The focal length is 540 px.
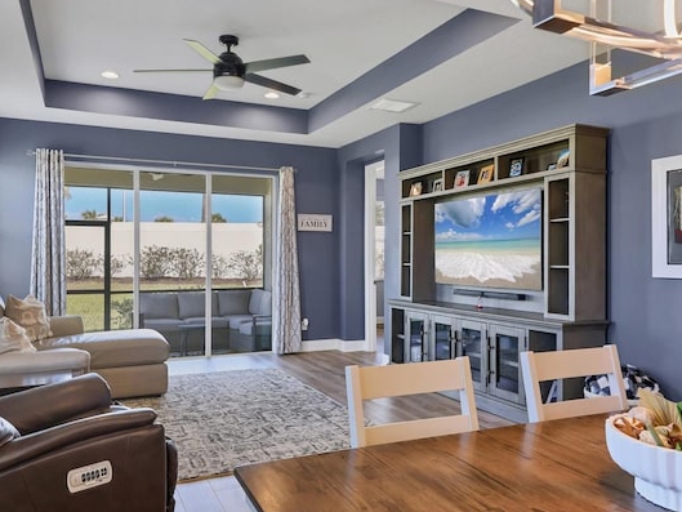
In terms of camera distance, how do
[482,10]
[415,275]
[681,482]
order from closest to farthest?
[681,482], [482,10], [415,275]

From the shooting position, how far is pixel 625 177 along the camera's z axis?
3744 mm

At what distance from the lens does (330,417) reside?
13.4 feet

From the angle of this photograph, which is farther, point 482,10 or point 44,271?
point 44,271

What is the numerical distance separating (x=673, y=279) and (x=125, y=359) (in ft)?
13.3

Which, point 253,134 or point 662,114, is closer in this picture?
point 662,114

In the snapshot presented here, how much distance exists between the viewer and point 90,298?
6.02m

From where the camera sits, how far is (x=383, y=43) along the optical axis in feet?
14.3

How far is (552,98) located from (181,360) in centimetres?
474

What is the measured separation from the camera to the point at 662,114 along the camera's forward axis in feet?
11.5

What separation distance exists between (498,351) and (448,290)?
4.16 ft

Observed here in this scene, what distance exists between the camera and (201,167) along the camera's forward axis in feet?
21.1

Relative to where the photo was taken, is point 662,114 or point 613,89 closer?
point 613,89

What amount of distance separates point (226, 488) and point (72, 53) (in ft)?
12.3

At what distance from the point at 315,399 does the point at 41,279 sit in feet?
10.4

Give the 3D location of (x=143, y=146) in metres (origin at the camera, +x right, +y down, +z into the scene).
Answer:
(-2.26, -1.25, 6.14)

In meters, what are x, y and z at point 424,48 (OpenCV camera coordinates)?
(0.64, -1.59, 4.20)

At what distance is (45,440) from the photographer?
5.89ft

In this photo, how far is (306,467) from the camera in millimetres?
1290

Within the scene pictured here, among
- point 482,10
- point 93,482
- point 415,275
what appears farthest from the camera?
point 415,275

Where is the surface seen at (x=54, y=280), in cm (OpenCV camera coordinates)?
(-299, 26, 556)

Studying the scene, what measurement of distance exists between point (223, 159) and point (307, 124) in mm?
1102

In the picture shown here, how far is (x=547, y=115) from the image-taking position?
4.31 m
